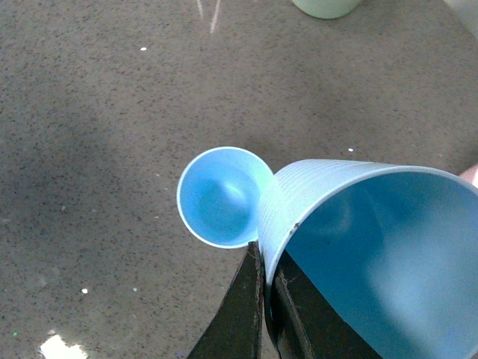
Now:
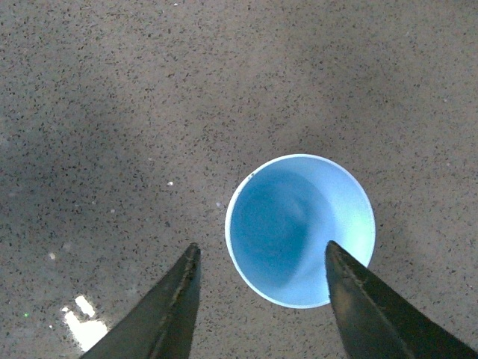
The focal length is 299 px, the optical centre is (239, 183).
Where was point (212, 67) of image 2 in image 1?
[173, 94]
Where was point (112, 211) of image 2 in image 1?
[93, 210]
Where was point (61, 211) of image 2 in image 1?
[51, 212]
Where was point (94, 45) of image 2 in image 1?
[79, 82]
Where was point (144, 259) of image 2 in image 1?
[120, 248]
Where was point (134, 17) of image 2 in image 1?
[111, 60]
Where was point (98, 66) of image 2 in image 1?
[82, 98]
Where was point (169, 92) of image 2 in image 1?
[139, 114]
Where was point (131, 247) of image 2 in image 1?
[109, 238]
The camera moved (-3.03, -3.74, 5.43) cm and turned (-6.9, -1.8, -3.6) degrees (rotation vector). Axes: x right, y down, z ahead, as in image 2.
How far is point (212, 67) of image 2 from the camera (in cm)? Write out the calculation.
Same point in image 1: (173, 94)
Lens distortion: small
Without the rotation = (173, 94) rotated by (6.9, 1.8, 3.6) degrees = (187, 50)
Disparity in x = 187 - 212 = -25 px
Pixels from centre = 187 - 239 = -52 px
Depth = (focal length * move right - pixels from centre * move ahead) / disparity = (299 * (-3.03) - (-52) * 5.43) / (-25) = (-905.97 - (-282.36)) / (-25) = -623.61 / (-25) = 24.9 cm
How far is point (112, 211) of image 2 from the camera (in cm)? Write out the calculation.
Same point in image 1: (93, 210)
Lens distortion: small
Without the rotation = (93, 210) rotated by (6.9, 1.8, 3.6) degrees = (104, 165)
Disparity in y = 165 - 211 = -46 px
Pixels from centre = 165 - 183 = -18 px
Depth = (focal length * move down - pixels from centre * move ahead) / disparity = (299 * (-3.74) - (-18) * 5.43) / (-46) = (-1118.26 - (-97.74)) / (-46) = -1020.52 / (-46) = 22.2 cm
